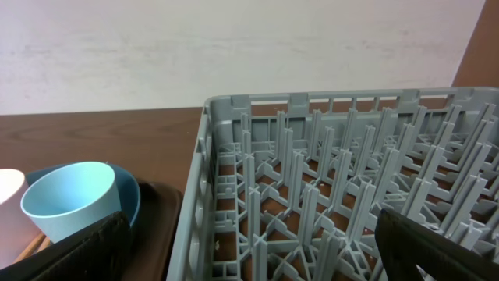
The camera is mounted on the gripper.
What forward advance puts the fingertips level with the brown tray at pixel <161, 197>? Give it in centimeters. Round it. Looks like 21 centimeters.
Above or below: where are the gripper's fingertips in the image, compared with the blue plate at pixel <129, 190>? In the image, the gripper's fingertips are below the blue plate at pixel <129, 190>.
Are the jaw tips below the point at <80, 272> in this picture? No.
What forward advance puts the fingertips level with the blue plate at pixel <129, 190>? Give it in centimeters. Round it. Looks like 18 centimeters.
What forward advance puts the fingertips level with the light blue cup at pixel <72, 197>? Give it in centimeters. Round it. Looks like 15 centimeters.
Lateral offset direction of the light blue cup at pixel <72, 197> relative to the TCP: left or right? Left!
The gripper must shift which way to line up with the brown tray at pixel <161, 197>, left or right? My answer: left.
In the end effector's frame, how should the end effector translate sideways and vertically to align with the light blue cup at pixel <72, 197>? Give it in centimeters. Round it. Move the gripper 19 centimeters left and 10 centimeters down.
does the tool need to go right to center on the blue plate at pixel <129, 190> no
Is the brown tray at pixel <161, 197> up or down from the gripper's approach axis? In the gripper's own frame, pointing straight at the brown tray at pixel <161, 197> requires the gripper to move down.
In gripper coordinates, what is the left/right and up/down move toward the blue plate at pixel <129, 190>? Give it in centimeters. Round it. In the end effector's frame, pointing the fingers straight at the blue plate at pixel <129, 190> calls for a shift of 14 centimeters left and 11 centimeters down.
